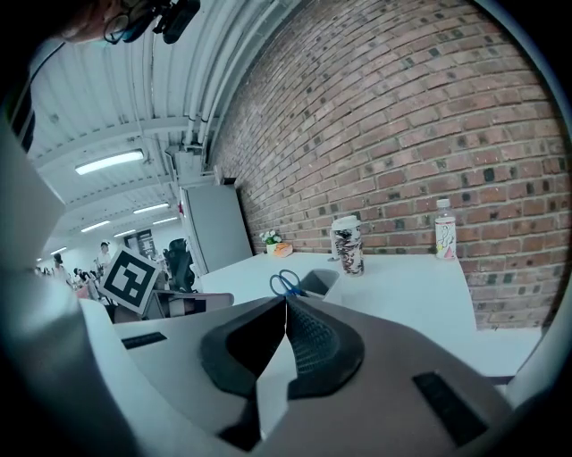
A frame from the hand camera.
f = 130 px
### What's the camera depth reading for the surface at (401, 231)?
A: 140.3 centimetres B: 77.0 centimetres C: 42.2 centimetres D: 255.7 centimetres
C: 42.2 centimetres

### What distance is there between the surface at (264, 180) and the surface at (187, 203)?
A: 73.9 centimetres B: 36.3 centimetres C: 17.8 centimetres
A: 73.9 centimetres

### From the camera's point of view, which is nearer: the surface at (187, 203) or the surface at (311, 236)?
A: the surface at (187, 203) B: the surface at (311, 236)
B: the surface at (311, 236)

